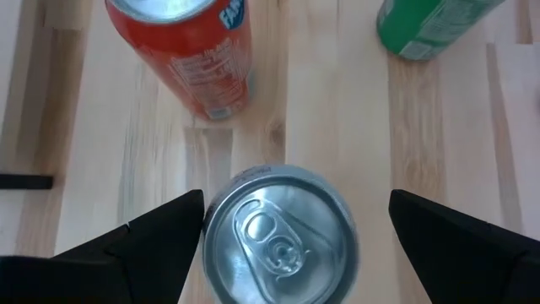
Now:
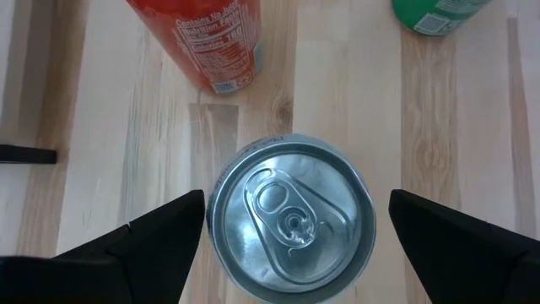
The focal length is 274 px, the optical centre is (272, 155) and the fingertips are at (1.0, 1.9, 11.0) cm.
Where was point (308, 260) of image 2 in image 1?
[295, 288]
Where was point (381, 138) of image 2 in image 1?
[372, 159]
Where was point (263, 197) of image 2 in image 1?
[252, 227]
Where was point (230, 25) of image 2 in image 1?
[223, 60]
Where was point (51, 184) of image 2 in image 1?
[47, 208]
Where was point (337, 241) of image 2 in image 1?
[323, 269]
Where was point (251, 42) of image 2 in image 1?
[243, 72]
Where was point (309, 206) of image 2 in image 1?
[296, 235]
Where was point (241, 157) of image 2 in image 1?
[233, 187]
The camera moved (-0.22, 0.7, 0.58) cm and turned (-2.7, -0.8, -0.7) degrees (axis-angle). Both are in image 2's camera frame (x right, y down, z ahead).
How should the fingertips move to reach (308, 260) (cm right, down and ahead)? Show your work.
Match in image 1: (295, 288)
Lens distortion: small
Corrected for the turn = (295, 288) rotated by (2.7, 0.8, 0.7) degrees = (297, 273)
Shift in y = 273 - 260 = 13 px
Pixels from centre = 273 - 155 = 118 px
Depth = (focal length * move down - pixels from centre * move ahead) / shift = (274 * 0.7 - 118 * 0.58) / 13 = (191.8 - 68.44) / 13 = 123.36 / 13 = 9.5 cm
Right of the camera = (x - centre x) * depth / focal length = (308 - 272) * 9.5 / 274 = 1.2 cm
Down from the camera = (y - centre y) * depth / focal length = (260 - 155) * 9.5 / 274 = 3.6 cm
From the fingertips = (right, down, depth) - fingertips = (1.2, 3.6, 9.5) - (1.0, 1.9, 11.0) = (0.2, 1.7, -1.5) cm
If I closed now, would that point be between the fingertips? maybe
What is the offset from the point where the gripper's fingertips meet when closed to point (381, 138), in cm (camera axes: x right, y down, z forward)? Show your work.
Match in image 1: (372, 159)
Lens distortion: small
Corrected for the turn = (372, 159) rotated by (2.7, 0.8, 0.7) degrees = (376, 147)
Shift in y = 147 - 138 = 9 px, too small to triangulate
Depth by eye: about 21.7 cm
Right of the camera = (x - centre x) * depth / focal length = (381 - 272) * 21.7 / 274 = 8.6 cm
Down from the camera = (y - centre y) * depth / focal length = (138 - 155) * 21.7 / 274 = -1.3 cm
From the fingertips = (right, down, depth) - fingertips = (8.6, -1.3, 21.7) - (1.0, 1.9, 11.0) = (7.6, -3.2, 10.7) cm
If I closed now, would that point be between the fingertips? no
